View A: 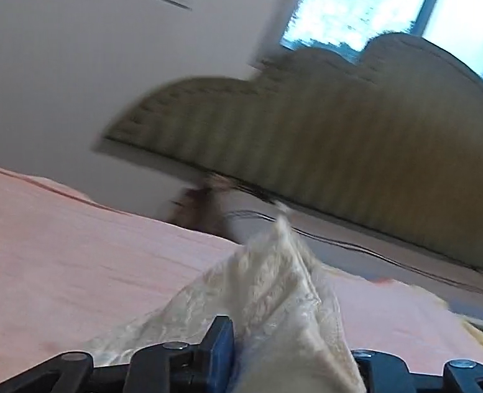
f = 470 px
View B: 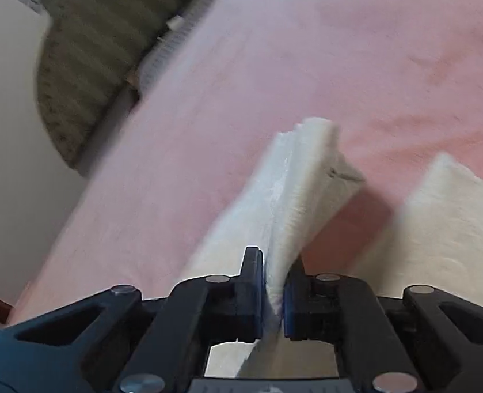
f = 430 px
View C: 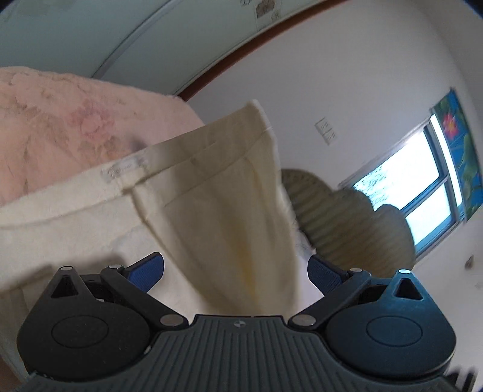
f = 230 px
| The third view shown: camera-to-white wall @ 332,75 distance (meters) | 1.3 |
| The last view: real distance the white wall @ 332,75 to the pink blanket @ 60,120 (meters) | 1.7 |
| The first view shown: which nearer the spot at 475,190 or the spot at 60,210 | spot at 60,210 |
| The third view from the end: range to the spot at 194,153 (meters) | 1.6 |
